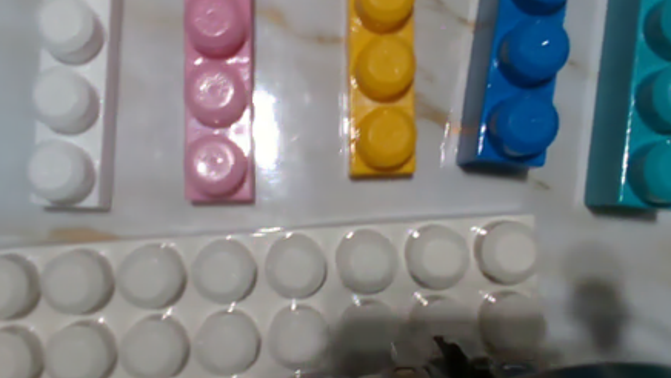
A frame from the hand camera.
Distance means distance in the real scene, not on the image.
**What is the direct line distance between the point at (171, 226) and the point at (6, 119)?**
95 millimetres

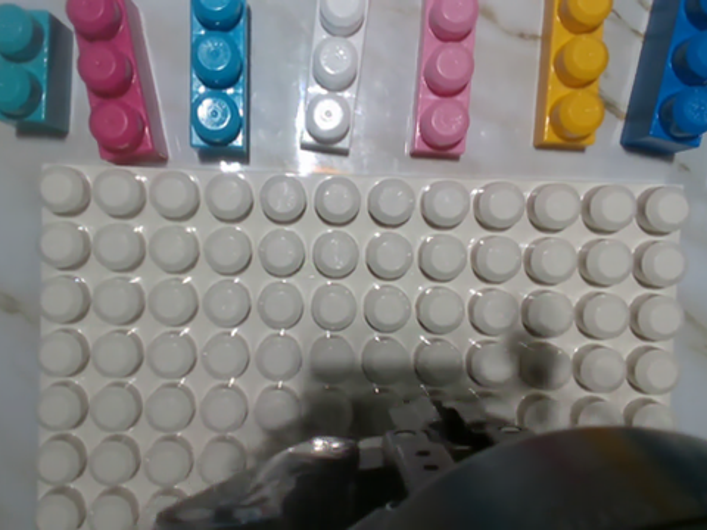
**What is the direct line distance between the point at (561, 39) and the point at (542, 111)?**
43 millimetres

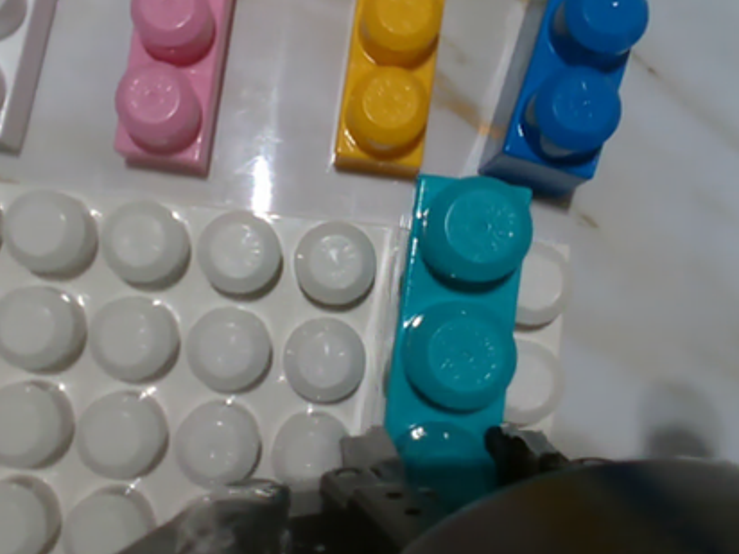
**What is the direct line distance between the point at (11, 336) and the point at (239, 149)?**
106 millimetres

